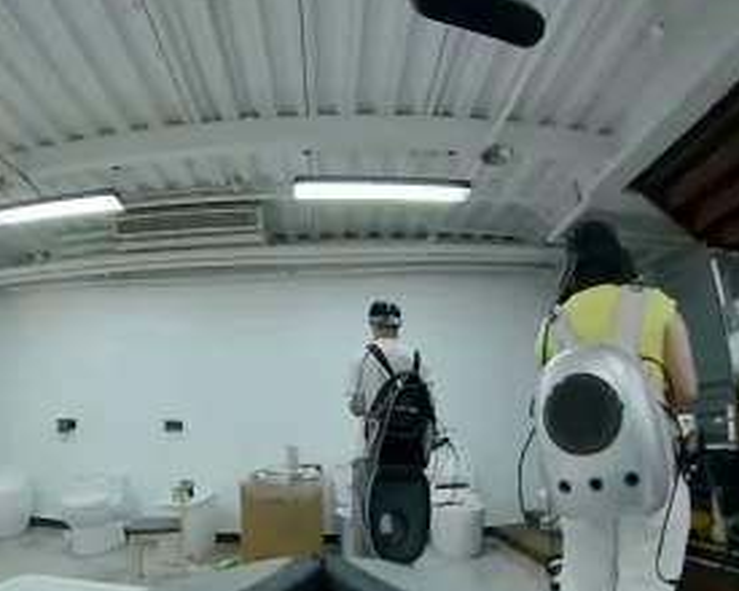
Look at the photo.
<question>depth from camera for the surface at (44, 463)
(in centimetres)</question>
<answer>About 310.1 cm from the camera.</answer>
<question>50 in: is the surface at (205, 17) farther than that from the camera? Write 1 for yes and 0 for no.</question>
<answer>1</answer>
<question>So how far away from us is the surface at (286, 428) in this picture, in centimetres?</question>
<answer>352.9 cm, roughly.</answer>
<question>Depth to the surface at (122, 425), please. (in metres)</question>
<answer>3.338 m.</answer>
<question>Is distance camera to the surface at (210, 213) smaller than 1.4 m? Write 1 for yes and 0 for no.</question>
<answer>0</answer>
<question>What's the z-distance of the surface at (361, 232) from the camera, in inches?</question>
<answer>165.7 in.</answer>
